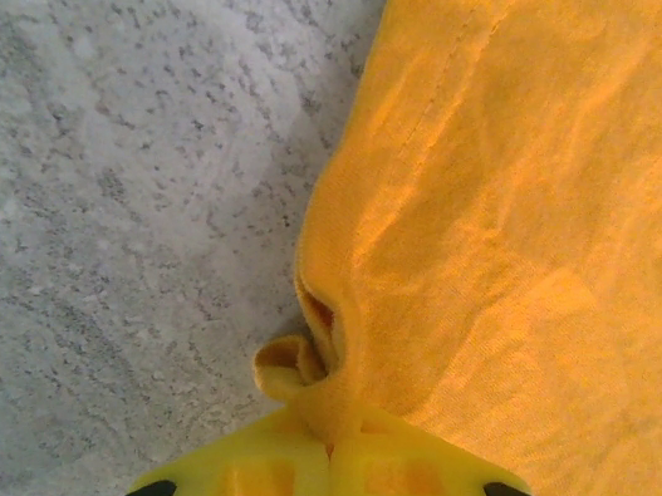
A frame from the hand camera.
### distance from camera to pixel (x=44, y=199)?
68 millimeters

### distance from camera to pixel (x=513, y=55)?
94 millimeters

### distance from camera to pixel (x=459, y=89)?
92 millimeters

